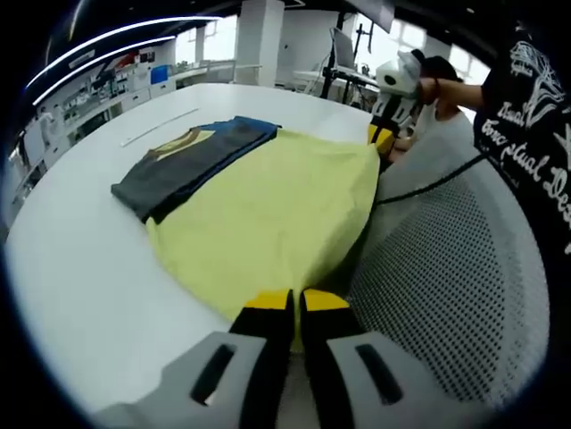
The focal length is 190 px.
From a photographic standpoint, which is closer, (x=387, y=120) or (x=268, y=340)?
(x=268, y=340)

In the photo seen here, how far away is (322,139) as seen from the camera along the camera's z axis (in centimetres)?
36.5

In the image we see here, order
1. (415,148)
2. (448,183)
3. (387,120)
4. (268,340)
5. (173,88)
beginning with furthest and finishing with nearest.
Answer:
(173,88) > (387,120) > (415,148) > (448,183) > (268,340)

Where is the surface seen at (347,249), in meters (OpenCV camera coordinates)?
(0.048, 0.035, 0.163)

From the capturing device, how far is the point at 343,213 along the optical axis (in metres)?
0.177

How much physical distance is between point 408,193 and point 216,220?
0.710ft

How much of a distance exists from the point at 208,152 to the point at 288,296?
0.946 feet

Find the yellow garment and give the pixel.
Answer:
(268, 210)

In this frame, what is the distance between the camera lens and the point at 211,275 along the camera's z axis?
146 millimetres

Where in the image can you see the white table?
[81,268]

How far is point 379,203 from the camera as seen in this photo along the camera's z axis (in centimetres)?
22.8

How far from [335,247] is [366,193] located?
0.301ft

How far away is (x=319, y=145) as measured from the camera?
0.349 m

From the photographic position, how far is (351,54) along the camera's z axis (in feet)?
2.545

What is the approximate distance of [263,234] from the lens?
17.9cm

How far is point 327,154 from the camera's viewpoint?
31.3 centimetres

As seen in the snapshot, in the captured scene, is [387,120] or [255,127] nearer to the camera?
[387,120]

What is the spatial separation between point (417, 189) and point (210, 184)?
26.5cm

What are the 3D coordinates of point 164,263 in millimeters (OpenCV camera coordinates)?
(-137, 55, 160)
